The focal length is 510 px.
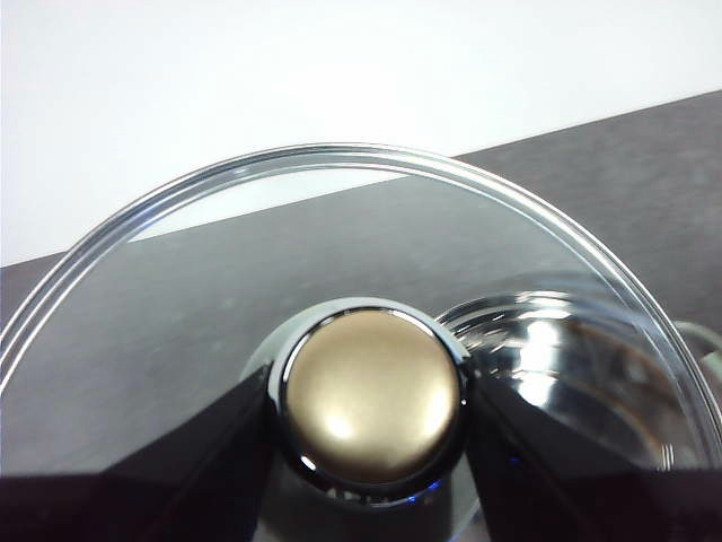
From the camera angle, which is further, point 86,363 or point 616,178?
point 616,178

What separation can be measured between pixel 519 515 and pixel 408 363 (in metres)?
0.034

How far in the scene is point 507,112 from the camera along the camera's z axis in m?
0.835

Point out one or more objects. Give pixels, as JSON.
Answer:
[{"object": "glass lid", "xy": [202, 305]}]

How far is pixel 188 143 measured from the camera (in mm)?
725

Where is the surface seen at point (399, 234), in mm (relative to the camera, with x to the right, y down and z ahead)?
(44, -54, 738)

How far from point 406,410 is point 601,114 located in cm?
92.8

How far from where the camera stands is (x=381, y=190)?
0.828m

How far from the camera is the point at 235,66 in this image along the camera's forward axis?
678 millimetres

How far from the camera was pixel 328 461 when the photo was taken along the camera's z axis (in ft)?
0.321

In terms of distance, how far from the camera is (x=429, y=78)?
0.764 meters

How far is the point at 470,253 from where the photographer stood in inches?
27.05

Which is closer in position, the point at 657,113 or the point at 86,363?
the point at 86,363

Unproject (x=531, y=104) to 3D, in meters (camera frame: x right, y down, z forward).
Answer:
(0.265, -0.273, 0.840)

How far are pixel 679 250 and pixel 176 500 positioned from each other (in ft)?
2.317

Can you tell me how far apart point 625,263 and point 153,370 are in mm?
584

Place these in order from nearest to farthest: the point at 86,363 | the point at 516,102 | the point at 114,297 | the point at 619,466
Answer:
1. the point at 619,466
2. the point at 86,363
3. the point at 114,297
4. the point at 516,102

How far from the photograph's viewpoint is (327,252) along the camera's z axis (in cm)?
72.8
